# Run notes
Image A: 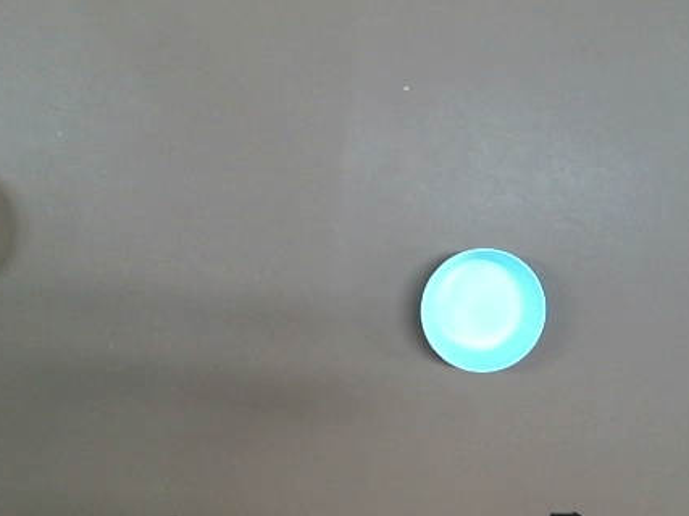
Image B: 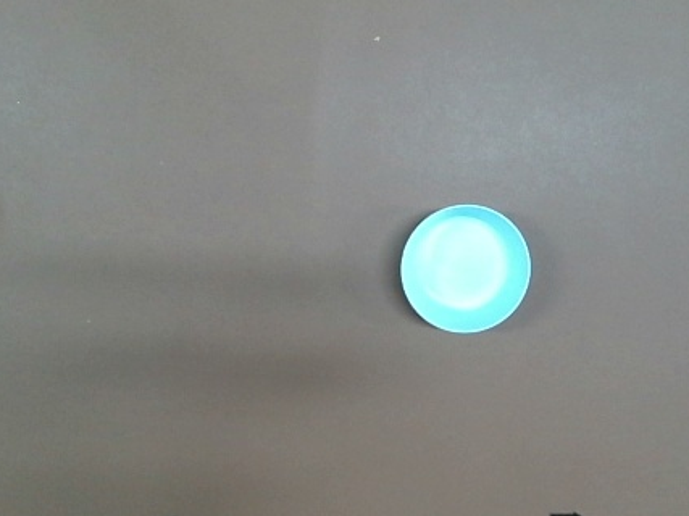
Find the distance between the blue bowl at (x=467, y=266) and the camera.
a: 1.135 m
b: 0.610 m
b: 0.610 m
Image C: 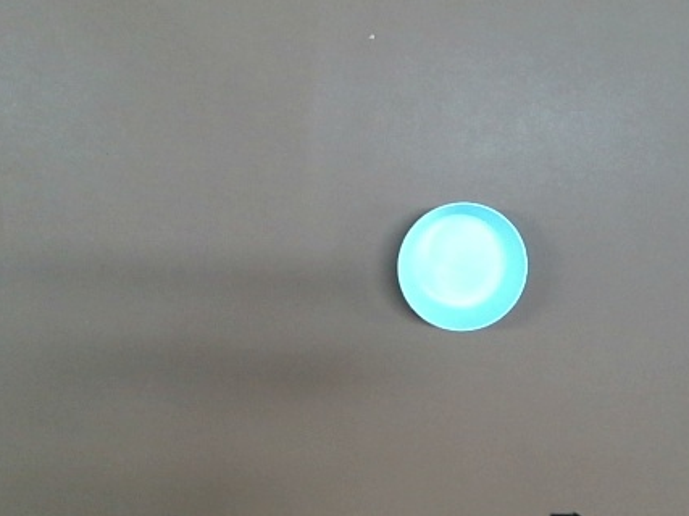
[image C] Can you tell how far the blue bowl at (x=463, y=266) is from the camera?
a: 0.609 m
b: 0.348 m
a: 0.609 m
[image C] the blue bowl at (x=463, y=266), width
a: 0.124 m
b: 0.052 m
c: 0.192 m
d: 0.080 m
a: 0.124 m
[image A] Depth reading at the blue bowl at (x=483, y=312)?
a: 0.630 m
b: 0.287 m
a: 0.630 m
